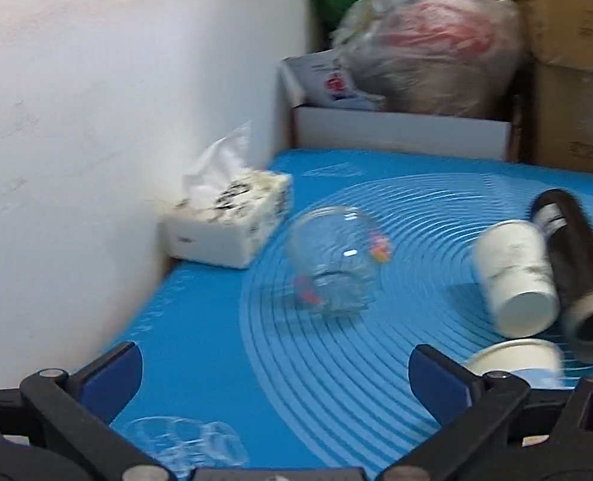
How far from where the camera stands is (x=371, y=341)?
12.73 inches

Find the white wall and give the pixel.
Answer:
[11,92]

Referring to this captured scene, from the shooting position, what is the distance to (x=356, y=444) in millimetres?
243

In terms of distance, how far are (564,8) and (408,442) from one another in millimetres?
615

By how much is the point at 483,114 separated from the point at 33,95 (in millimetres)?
655

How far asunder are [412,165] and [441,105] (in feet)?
0.426

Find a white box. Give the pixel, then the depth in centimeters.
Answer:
(396, 129), 68.7 centimeters

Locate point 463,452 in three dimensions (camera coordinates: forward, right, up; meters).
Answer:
(0.065, 0.028, -0.035)

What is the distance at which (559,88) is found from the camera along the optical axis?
2.052ft

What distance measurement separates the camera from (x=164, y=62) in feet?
1.278

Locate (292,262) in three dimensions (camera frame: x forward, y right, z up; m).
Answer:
(0.337, -0.003, -0.016)

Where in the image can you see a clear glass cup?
[338, 265]

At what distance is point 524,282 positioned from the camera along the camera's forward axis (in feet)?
0.962

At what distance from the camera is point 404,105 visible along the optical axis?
0.698m

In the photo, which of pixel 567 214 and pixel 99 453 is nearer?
pixel 99 453

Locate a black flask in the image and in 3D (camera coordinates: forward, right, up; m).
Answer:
(581, 276), at (0.284, 0.214, -0.027)

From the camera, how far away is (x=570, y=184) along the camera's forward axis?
1.890 ft

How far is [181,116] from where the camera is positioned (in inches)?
17.11

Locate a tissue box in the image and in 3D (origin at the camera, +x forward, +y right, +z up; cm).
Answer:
[225, 224], at (39.6, -6.4, 1.5)

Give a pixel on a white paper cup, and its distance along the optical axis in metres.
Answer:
(515,276), 0.300 metres

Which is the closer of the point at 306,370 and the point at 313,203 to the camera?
the point at 306,370

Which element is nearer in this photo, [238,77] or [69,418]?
[69,418]

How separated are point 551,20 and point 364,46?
1.094ft
